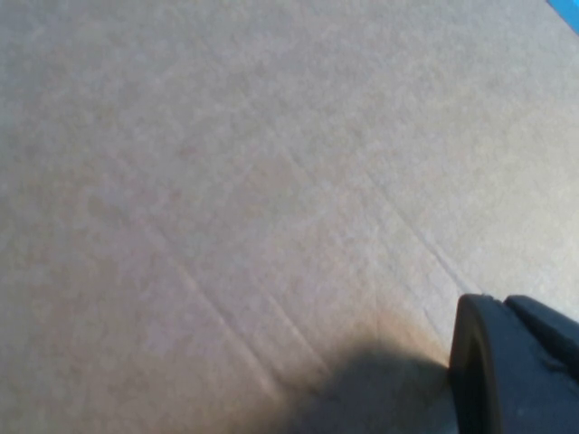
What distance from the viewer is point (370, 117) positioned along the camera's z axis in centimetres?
15.2

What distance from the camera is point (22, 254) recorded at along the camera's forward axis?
9.5 centimetres

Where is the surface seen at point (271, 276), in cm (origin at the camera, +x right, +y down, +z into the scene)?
(-0.4, 1.1, 11.4)

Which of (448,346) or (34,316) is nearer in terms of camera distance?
(34,316)

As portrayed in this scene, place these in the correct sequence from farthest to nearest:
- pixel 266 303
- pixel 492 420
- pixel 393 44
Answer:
pixel 393 44 → pixel 266 303 → pixel 492 420

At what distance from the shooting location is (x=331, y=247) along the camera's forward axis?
124 millimetres

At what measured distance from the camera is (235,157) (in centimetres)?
12.4

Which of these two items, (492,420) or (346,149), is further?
(346,149)

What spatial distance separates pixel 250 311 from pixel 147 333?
20mm

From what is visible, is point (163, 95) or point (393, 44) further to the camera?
point (393, 44)

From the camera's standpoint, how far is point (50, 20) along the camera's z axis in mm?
121

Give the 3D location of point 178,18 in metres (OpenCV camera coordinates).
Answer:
(-0.028, -0.051, 0.138)

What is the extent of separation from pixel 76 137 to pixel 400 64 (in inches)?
4.04

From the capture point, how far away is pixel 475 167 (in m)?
0.162

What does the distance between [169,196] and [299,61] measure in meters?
0.061

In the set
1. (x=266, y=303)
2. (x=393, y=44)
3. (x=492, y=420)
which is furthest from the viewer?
(x=393, y=44)

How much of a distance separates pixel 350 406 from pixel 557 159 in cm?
11.9

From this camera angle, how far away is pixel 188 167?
11.8 cm

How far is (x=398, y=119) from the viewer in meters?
0.157

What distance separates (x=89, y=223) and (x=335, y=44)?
93 mm

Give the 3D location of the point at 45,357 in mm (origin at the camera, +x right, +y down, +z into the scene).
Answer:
(-39, 22, 89)

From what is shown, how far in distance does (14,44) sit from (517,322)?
0.375 feet

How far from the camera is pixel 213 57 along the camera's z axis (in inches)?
5.37
